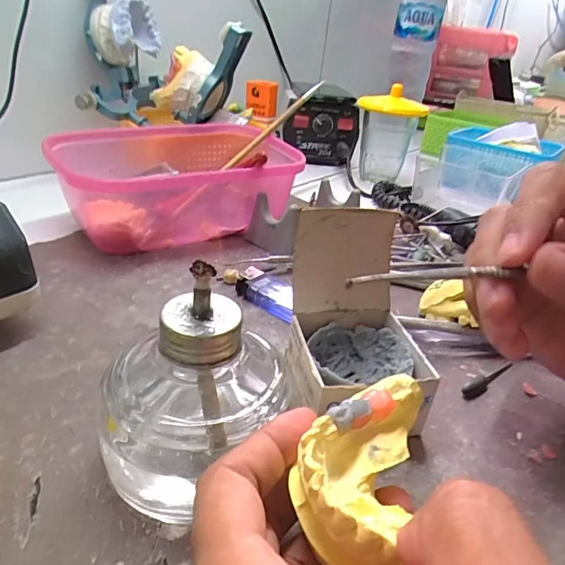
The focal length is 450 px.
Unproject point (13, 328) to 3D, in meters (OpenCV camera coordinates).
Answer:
(-0.147, 0.025, 0.247)

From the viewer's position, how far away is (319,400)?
0.605ft

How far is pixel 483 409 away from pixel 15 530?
0.685 ft

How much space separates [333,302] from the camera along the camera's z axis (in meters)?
0.229

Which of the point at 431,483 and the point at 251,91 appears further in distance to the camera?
the point at 251,91

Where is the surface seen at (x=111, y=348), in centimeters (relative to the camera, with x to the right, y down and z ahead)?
(-9.1, 3.5, 24.2)

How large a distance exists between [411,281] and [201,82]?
0.274m

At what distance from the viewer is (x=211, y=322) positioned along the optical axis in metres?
0.154

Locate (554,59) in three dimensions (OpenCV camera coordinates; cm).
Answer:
(110.5, -90.5, 183.3)

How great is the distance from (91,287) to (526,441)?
260mm

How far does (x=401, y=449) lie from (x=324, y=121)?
0.534 m

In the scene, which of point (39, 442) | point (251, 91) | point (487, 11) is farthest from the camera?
point (487, 11)

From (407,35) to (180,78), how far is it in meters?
0.566

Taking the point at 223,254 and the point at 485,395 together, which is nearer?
the point at 485,395

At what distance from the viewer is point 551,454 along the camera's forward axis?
20.9cm

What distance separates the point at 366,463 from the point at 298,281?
10.2cm

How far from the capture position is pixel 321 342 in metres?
0.230

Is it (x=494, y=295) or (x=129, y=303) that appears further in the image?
(x=129, y=303)

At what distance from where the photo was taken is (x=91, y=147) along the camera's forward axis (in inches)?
14.40

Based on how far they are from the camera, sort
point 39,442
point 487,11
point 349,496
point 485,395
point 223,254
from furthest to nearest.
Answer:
1. point 487,11
2. point 223,254
3. point 485,395
4. point 39,442
5. point 349,496

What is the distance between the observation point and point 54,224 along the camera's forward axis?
0.381 metres

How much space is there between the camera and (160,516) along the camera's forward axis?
16.1 centimetres

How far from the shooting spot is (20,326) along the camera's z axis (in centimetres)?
25.0
